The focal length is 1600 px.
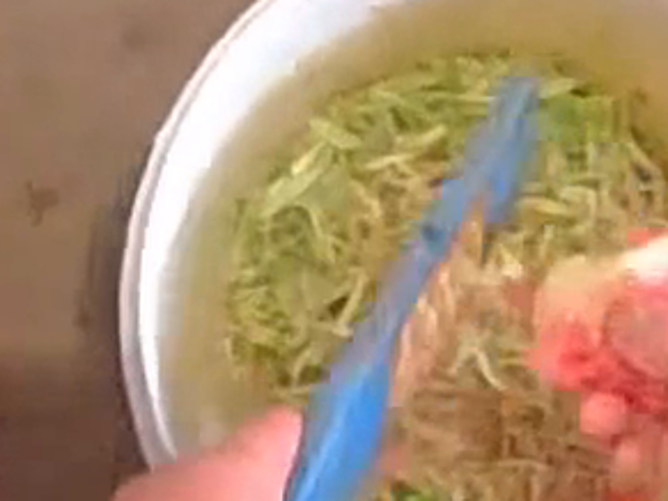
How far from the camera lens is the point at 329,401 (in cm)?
45.0

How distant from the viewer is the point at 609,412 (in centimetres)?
48.5

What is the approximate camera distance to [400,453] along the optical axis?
2.292 feet

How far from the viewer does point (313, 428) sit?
44.7 centimetres

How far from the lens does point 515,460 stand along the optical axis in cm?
71.8

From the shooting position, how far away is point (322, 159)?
714 millimetres

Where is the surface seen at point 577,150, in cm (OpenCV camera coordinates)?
(10.5, -4.3, 68.4)

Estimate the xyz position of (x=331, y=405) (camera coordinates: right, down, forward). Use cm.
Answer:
(0.0, 4.3, 45.1)

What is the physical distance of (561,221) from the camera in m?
0.666

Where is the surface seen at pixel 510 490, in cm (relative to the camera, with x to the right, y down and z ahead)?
(8.0, 10.9, 72.2)

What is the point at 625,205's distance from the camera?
27.66 inches

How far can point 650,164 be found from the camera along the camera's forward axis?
28.15 inches
